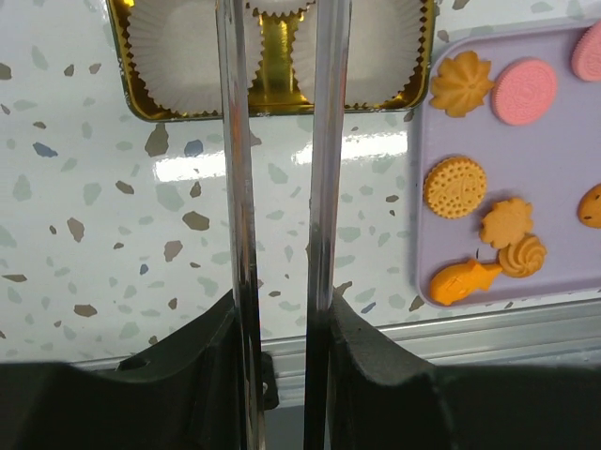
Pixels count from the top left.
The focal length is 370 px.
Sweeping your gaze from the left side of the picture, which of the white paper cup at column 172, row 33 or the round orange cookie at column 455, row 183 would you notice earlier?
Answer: the white paper cup
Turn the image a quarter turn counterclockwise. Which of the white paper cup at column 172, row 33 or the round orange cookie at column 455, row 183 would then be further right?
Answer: the round orange cookie
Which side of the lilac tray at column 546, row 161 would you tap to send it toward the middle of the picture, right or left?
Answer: right
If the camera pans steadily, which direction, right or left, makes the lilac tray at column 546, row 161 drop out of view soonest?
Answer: left
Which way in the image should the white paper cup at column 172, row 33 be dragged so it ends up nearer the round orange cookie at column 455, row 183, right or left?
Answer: right
